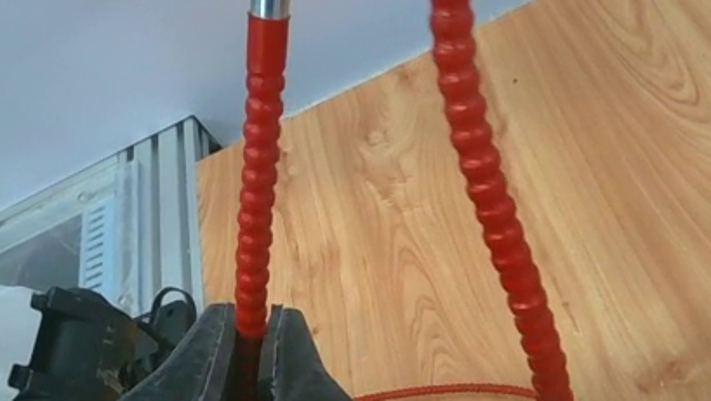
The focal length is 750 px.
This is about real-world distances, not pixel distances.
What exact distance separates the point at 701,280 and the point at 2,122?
59.3cm

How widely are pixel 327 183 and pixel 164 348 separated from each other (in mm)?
184

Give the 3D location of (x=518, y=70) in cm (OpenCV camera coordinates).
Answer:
(12.1, -9.7, 58.3)

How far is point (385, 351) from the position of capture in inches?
19.42

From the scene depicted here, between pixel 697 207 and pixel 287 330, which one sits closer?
pixel 287 330

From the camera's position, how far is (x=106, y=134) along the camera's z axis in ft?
2.35

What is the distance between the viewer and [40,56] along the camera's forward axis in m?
0.64

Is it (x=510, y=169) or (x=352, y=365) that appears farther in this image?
(x=510, y=169)

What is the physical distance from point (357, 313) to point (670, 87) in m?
0.26

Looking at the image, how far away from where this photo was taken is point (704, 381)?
0.41 meters

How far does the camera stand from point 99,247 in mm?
670

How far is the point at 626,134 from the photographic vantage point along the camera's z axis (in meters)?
0.51

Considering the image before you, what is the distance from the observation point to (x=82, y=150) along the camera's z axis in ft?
2.38

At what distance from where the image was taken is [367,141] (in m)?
0.61

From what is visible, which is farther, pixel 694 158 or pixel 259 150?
pixel 694 158

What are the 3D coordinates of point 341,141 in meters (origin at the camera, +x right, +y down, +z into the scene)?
(-0.013, -0.048, 0.618)

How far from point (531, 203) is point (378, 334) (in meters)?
0.13
